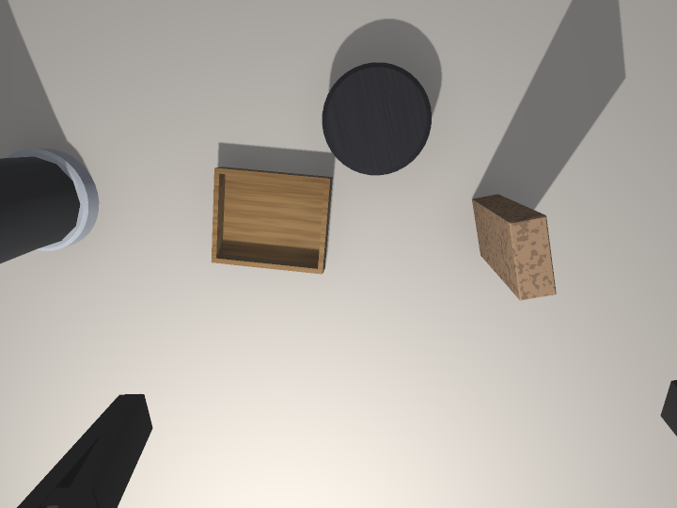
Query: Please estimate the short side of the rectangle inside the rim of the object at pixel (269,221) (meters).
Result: About 0.073 m
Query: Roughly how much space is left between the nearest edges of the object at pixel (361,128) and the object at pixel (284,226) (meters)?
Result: About 0.016 m
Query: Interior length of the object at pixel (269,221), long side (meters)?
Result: About 0.088 m
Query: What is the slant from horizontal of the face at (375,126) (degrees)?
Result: About 0°
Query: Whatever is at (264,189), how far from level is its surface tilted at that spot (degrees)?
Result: About 0°
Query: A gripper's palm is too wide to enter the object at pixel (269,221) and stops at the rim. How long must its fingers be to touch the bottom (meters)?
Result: About 0.017 m
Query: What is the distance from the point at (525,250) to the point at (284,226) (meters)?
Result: About 0.213 m
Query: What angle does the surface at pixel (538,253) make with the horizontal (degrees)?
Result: About 0°
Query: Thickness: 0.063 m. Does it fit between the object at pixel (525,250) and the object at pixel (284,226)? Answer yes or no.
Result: Yes
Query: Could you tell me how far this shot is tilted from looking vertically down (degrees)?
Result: About 13°
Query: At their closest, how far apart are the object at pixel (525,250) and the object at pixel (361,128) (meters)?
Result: About 0.061 m
